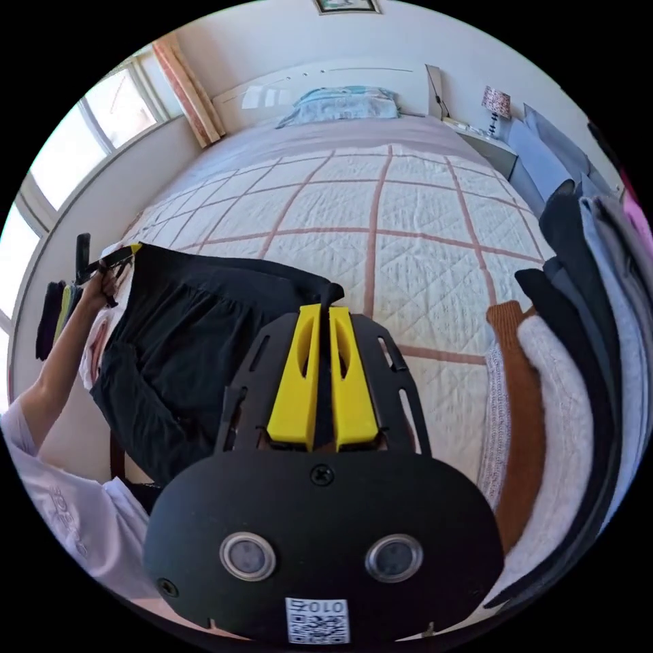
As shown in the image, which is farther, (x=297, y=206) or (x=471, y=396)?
(x=297, y=206)

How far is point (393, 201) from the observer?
0.305m

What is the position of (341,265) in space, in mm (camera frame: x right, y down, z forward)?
(21, -98, 264)

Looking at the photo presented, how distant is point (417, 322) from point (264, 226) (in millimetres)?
330

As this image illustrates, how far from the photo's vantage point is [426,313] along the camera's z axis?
219 millimetres

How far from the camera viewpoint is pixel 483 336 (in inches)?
7.70

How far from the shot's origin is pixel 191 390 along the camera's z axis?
222 millimetres

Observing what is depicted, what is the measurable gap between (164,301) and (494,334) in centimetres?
55.9

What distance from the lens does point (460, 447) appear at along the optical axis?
157 millimetres

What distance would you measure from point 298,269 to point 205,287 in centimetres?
16.8

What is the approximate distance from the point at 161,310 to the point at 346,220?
0.392 meters

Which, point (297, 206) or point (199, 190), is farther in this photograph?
point (199, 190)

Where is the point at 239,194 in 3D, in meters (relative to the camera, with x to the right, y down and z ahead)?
(-0.248, -0.392, 0.421)

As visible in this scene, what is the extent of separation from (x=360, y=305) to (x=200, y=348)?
23.7cm

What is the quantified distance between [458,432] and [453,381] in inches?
2.34

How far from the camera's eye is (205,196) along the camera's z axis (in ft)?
1.594

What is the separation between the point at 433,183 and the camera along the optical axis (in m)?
0.315

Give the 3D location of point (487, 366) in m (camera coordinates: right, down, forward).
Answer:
(0.196, 0.040, 0.183)

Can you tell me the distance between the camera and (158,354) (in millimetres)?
247

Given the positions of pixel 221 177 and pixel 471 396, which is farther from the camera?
pixel 221 177

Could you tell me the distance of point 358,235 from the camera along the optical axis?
0.925 feet

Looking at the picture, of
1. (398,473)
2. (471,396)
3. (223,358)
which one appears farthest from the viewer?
(223,358)

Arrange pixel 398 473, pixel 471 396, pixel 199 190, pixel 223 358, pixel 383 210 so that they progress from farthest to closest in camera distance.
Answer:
pixel 199 190
pixel 383 210
pixel 223 358
pixel 471 396
pixel 398 473
